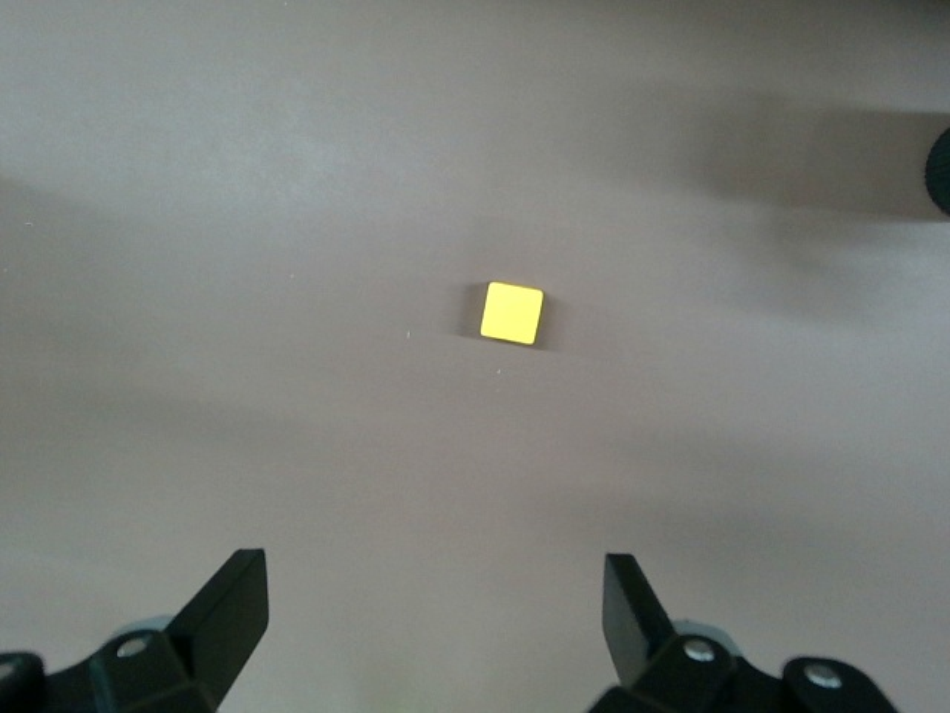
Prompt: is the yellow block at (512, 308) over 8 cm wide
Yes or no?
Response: No.

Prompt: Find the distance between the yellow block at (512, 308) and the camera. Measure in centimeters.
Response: 52.1 cm.

